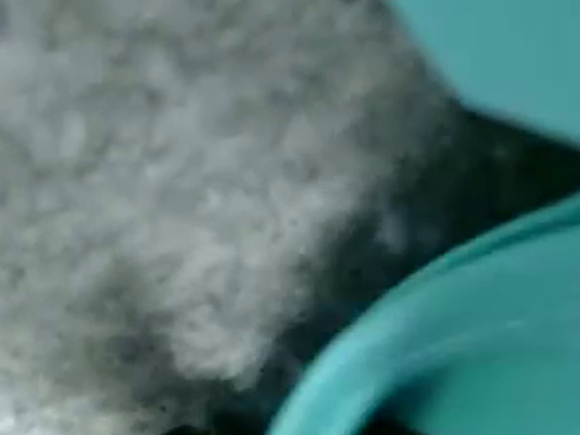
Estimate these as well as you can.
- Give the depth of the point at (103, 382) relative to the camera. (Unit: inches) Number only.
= 4.4
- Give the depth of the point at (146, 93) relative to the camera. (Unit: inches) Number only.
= 3.4
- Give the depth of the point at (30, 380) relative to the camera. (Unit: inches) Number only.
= 4.2
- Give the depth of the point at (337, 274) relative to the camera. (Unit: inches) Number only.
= 4.3
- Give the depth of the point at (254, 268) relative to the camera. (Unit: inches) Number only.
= 4.2
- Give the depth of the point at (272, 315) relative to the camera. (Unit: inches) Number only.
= 4.4
